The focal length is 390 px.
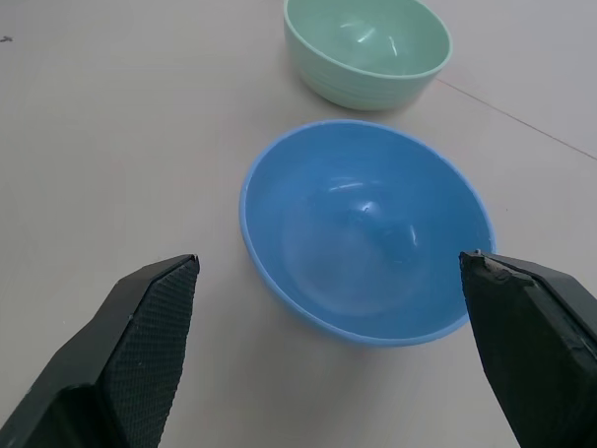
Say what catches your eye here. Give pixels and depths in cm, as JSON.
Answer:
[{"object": "blue bowl", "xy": [366, 230], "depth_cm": 24.2}, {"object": "green bowl", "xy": [366, 46], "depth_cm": 34.3}]

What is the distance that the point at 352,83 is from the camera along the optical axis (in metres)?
0.276

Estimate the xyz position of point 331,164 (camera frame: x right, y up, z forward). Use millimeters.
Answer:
(20, 36, 236)

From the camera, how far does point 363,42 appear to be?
1.132 feet

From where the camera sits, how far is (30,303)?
7.54 inches

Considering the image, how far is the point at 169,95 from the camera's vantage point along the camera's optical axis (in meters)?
0.296

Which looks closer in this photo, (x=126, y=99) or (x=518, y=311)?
(x=518, y=311)

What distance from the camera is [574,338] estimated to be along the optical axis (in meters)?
0.062

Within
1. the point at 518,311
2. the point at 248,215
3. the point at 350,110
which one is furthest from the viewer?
the point at 350,110

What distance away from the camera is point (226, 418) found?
17.7 centimetres

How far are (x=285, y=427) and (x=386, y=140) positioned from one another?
16.3 cm

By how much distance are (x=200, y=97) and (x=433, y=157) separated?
18.1 centimetres

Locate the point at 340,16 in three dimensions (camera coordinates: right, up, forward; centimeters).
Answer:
(3.7, 18.5, 34.3)

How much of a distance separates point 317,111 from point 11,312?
0.797 feet

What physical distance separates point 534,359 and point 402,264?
0.161m

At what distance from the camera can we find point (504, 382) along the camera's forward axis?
0.257 ft

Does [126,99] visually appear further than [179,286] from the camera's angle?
Yes

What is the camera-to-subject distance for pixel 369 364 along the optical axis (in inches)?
8.14
